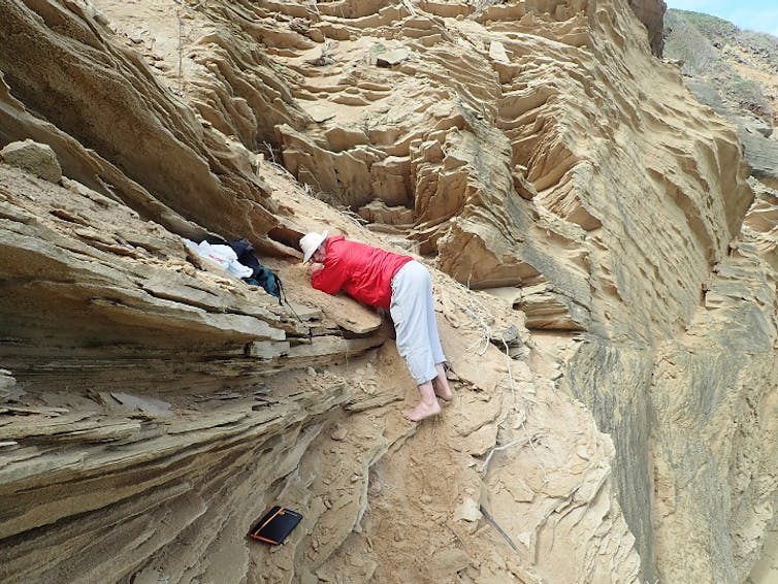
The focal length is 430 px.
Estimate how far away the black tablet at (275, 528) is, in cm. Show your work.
Endpoints: (289, 509), (262, 542)
Real size ≈ 20.6 cm
Size in pixels = √((289 - 262)² + (542 - 509)²) = 43 px
Distance = focal length × real size / size in pixels = 430 × 20.6 / 43 = 206.0 cm
